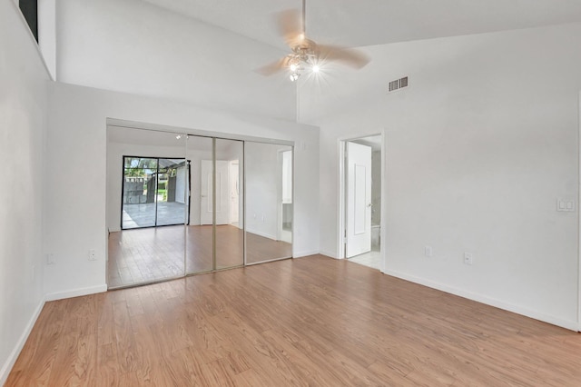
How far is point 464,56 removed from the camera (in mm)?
3121

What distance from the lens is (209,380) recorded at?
1799mm

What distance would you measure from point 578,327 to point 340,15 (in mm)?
3742

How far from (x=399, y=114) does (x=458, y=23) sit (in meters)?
1.48

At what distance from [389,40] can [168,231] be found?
395 centimetres

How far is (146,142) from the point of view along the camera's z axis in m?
3.67

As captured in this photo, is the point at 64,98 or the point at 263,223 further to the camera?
the point at 263,223

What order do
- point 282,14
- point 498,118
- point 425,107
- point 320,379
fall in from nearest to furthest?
point 320,379 < point 282,14 < point 498,118 < point 425,107

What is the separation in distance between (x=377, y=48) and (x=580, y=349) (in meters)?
3.76

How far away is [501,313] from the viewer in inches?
109

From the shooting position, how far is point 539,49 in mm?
2646

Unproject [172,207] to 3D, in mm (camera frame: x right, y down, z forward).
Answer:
(-1777, 211, 4020)

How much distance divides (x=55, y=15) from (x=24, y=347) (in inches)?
139

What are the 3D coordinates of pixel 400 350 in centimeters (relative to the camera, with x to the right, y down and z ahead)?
(88, 125, 215)

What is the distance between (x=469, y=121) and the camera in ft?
10.3

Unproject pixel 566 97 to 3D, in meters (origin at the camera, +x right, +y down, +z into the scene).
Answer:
(2.58, -0.89, 2.50)

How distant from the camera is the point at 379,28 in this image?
279 cm

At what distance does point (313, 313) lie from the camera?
9.07 ft

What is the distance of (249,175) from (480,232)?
3282 millimetres

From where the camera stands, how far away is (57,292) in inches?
119

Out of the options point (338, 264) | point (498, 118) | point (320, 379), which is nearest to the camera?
point (320, 379)

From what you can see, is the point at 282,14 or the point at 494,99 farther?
the point at 494,99
